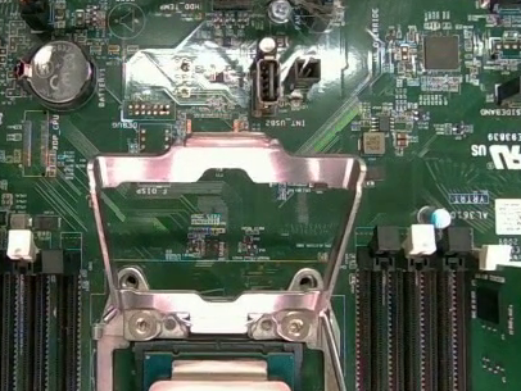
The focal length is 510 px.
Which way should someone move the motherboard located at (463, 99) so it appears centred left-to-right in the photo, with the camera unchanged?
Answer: left
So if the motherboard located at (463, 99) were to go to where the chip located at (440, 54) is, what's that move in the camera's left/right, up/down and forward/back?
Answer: left 0.3 inches, up 0.6 inches and forward 0.0 inches
